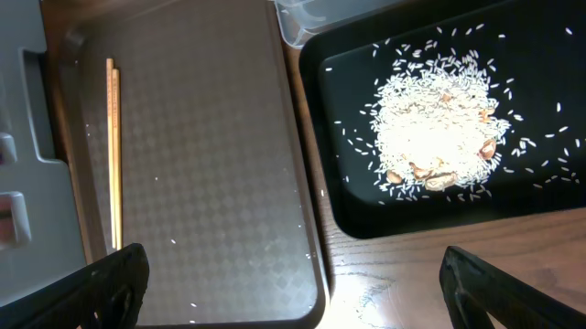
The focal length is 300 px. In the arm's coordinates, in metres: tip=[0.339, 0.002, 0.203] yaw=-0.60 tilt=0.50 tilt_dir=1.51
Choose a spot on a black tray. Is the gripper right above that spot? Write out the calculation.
Black tray: pixel (540, 54)
Spot straight below the gripper: (348, 197)
Error right in the image ≈ 0.160 m
Error up in the image ≈ 0.128 m
Image right, in the arm's axes = (cos(yaw), sin(yaw)) = (cos(-0.60), sin(-0.60)) = (0.825, -0.565)
Image up, in the arm's axes = (-sin(yaw), cos(yaw)) = (0.565, 0.825)
Move = error right · image right + error up · image up = 0.160 · (0.825, -0.565) + 0.128 · (0.565, 0.825) = (0.204, 0.015) m
Target = tip + move = (0.339, 0.002) + (0.204, 0.015) = (0.543, 0.017) m
Length of the move = √(0.204² + 0.015²) = 0.205 m
Lined up (within 0.02 m)? 0.205 ≥ 0.02, so no
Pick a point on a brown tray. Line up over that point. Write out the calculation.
Brown tray: pixel (218, 209)
Spot straight below the gripper: (348, 197)
Error right in the image ≈ -0.145 m
Error up in the image ≈ -0.019 m
Image right, in the arm's axes = (cos(yaw), sin(yaw)) = (cos(-0.60), sin(-0.60)) = (0.825, -0.565)
Image up, in the arm's axes = (-sin(yaw), cos(yaw)) = (0.565, 0.825)
Move = error right · image right + error up · image up = -0.145 · (0.825, -0.565) + (-0.019) · (0.565, 0.825) = (-0.130, 0.066) m
Target = tip + move = (0.339, 0.002) + (-0.130, 0.066) = (0.209, 0.068) m
Length of the move = √((-0.130)² + 0.066²) = 0.146 m
Lined up before the move (within 0.02 m)? 0.146 ≥ 0.02, so no
